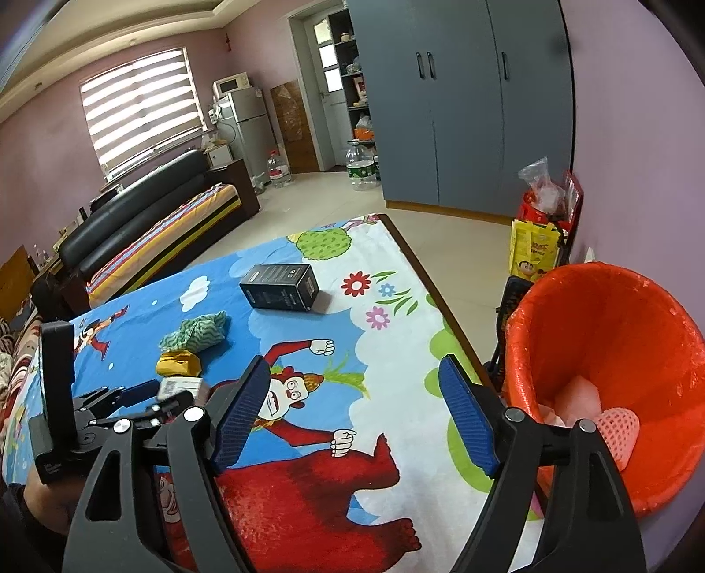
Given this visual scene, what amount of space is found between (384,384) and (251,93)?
3582mm

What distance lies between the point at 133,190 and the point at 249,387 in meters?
2.72

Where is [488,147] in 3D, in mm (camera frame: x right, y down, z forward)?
(733, -786, 1209)

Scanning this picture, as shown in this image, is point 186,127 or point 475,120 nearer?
point 475,120

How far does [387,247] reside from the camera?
0.37 metres

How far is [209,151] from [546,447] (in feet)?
11.28

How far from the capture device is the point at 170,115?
2.15m

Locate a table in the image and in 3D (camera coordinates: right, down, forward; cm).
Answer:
(387,308), at (3.4, 1.8, 28.1)

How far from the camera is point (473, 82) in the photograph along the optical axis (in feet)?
3.26

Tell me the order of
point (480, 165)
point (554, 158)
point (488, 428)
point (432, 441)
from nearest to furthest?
1. point (488, 428)
2. point (432, 441)
3. point (554, 158)
4. point (480, 165)

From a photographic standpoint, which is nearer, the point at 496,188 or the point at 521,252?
the point at 521,252

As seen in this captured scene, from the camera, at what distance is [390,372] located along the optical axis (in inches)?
8.75

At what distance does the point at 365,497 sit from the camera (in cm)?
14.6

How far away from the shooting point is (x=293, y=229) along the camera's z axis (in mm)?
1898

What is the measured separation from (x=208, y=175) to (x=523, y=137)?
8.428 feet

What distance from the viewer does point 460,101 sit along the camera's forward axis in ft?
3.64

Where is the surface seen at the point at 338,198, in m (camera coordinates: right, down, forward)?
(-0.138, -0.793, 2.225)

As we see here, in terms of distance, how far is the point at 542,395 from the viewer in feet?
0.98

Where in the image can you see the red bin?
(617,353)
